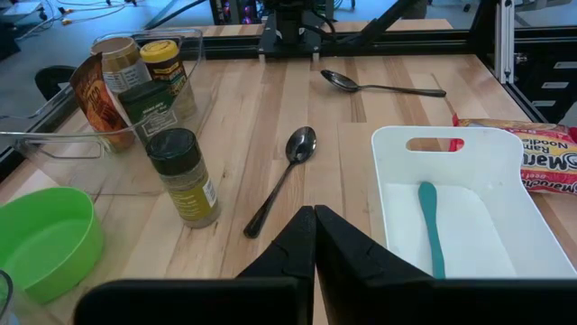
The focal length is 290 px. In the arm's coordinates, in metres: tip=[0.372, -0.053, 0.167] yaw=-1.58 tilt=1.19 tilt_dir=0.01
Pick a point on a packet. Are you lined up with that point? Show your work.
Packet: at (550, 143)
Going straight down, the gripper lands: below the picture
Error right in the picture ≈ 0.260 m
Error up in the picture ≈ 0.176 m
Picture right, in the arm's axes = (cos(yaw), sin(yaw)) = (cos(-1.58), sin(-1.58)) = (-0.009, -1.000)
Picture up, in the arm's axes = (-sin(yaw), cos(yaw)) = (1.000, -0.009)
Move = error right × picture right + error up × picture up = 0.260 × (-0.009, -1.000) + 0.176 × (1.000, -0.009) = (0.174, -0.262) m
Goal = tip + move = (0.372, -0.053) + (0.174, -0.262) = (0.546, -0.315) m
Length of the move = √(0.174² + (-0.262)²) = 0.315 m
Lined up (within 0.02 m)? 0.315 ≥ 0.02, so no
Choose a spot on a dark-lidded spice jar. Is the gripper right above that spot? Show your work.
Dark-lidded spice jar: at (173, 149)
Going straight down, the gripper lands: below the picture
Error right in the picture ≈ -0.115 m
Error up in the picture ≈ 0.129 m
Picture right, in the arm's axes = (cos(yaw), sin(yaw)) = (cos(-1.58), sin(-1.58)) = (-0.009, -1.000)
Picture up, in the arm's axes = (-sin(yaw), cos(yaw)) = (1.000, -0.009)
Move = error right × picture right + error up × picture up = -0.115 × (-0.009, -1.000) + 0.129 × (1.000, -0.009) = (0.130, 0.114) m
Goal = tip + move = (0.372, -0.053) + (0.130, 0.114) = (0.502, 0.061) m
Length of the move = √(0.130² + 0.114²) = 0.173 m
Lined up (within 0.02 m)? 0.173 ≥ 0.02, so no
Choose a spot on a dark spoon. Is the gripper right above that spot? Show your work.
Dark spoon: at (301, 144)
Going straight down, the gripper lands: below the picture
Error right in the picture ≈ -0.005 m
Error up in the picture ≈ 0.230 m
Picture right, in the arm's axes = (cos(yaw), sin(yaw)) = (cos(-1.58), sin(-1.58)) = (-0.009, -1.000)
Picture up, in the arm's axes = (-sin(yaw), cos(yaw)) = (1.000, -0.009)
Move = error right × picture right + error up × picture up = -0.005 × (-0.009, -1.000) + 0.230 × (1.000, -0.009) = (0.230, 0.003) m
Goal = tip + move = (0.372, -0.053) + (0.230, 0.003) = (0.602, -0.050) m
Length of the move = √(0.230² + 0.003²) = 0.230 m
Lined up (within 0.02 m)? 0.230 ≥ 0.02, so no
